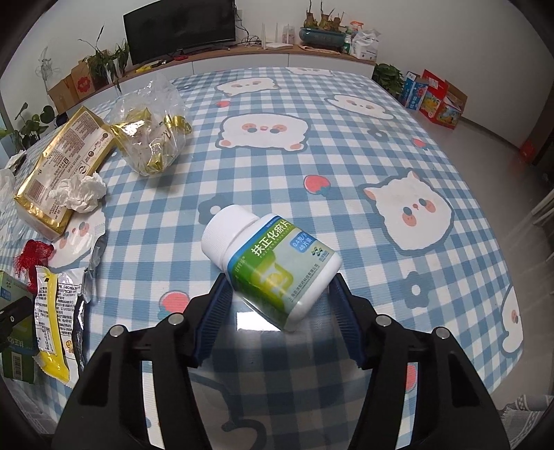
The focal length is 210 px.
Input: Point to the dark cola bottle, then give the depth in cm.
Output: This image doesn't seem to have a dark cola bottle in it.
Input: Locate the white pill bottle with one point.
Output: (274, 270)
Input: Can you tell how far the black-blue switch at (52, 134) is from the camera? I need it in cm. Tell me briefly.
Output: I can't answer that: there isn't a black-blue switch in the photo.
